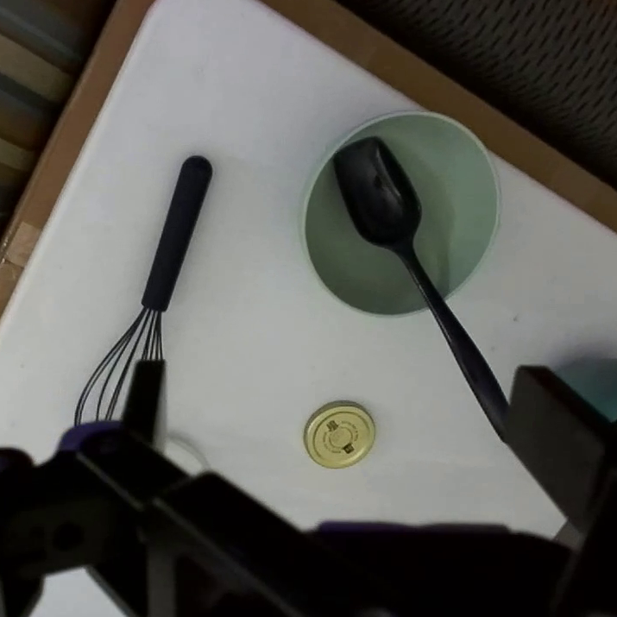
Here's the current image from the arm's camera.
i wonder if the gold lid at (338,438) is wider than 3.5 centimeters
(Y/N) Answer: Y.
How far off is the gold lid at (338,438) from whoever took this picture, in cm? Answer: Around 57.7 centimeters.
